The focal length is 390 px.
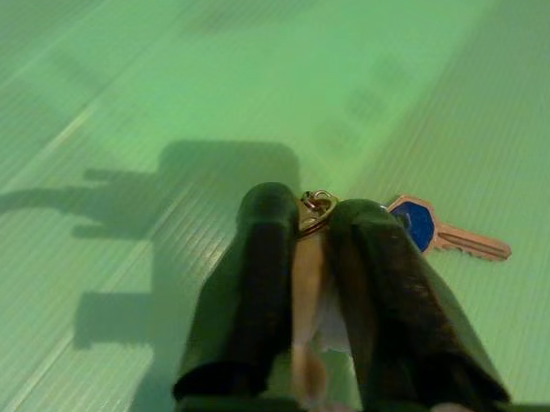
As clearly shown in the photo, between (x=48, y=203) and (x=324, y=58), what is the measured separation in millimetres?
126

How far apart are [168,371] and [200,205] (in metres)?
0.05

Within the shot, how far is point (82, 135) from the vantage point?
14.2cm

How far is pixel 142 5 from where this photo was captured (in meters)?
0.17

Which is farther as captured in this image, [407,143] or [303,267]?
[407,143]

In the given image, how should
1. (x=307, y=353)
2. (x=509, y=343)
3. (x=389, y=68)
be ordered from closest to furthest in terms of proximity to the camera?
(x=307, y=353)
(x=509, y=343)
(x=389, y=68)

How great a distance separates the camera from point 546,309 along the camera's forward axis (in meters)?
0.14

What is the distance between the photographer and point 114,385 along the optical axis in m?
0.11

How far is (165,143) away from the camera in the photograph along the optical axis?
14.5 centimetres

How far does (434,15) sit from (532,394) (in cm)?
17.9

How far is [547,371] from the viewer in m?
0.13

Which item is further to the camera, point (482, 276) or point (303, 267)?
point (482, 276)

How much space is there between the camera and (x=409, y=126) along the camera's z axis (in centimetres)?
16.8

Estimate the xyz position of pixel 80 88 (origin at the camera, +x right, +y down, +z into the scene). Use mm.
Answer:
(-74, -45, 150)

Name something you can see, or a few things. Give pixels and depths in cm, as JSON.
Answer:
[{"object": "keys", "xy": [425, 229], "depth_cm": 14.3}]

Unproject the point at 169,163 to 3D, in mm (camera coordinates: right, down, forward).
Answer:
(-38, -15, 142)

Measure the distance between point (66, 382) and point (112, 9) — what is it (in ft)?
0.48

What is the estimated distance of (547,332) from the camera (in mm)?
138
